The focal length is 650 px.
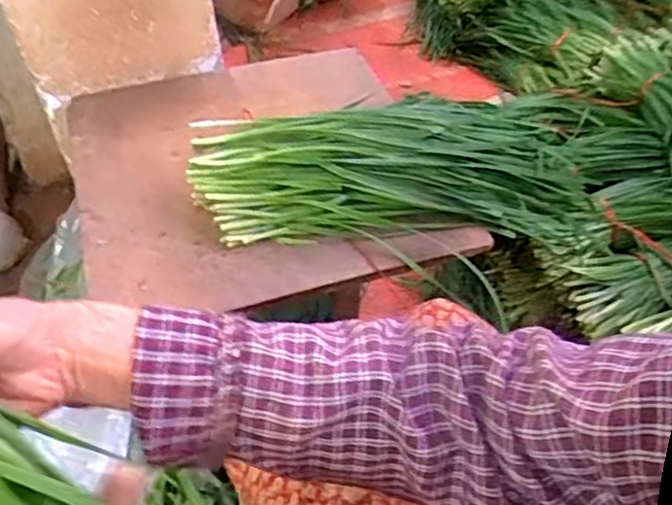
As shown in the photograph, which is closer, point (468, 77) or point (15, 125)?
point (15, 125)

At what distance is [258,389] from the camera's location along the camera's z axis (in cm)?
34.0

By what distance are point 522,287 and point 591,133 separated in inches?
10.61

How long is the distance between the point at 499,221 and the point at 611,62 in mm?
556

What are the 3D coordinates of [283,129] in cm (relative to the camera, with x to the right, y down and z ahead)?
(-5.9, -13.6, 72.4)

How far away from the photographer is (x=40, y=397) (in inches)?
12.28

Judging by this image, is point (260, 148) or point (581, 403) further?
point (260, 148)

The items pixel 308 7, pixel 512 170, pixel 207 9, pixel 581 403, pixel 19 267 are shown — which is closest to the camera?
pixel 581 403

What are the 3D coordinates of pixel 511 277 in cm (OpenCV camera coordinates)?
(26.2, 3.7, 97.6)

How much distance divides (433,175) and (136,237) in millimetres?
338

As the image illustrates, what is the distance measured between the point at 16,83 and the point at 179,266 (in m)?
0.81

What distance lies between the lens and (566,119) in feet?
3.45

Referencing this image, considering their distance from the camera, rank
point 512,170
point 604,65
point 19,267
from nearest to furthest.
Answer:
1. point 512,170
2. point 604,65
3. point 19,267

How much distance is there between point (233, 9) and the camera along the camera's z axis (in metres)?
2.06

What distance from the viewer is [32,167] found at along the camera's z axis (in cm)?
143.7

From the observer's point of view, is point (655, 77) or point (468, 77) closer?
point (655, 77)

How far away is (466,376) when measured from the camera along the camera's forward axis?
1.152ft

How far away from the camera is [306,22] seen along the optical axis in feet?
6.82

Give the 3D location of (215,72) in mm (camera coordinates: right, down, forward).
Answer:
(-180, -269, 974)

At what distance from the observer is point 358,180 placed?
2.319 ft

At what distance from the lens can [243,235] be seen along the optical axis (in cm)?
70.3

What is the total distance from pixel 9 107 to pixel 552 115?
40.84 inches

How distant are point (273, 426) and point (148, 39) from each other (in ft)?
2.53
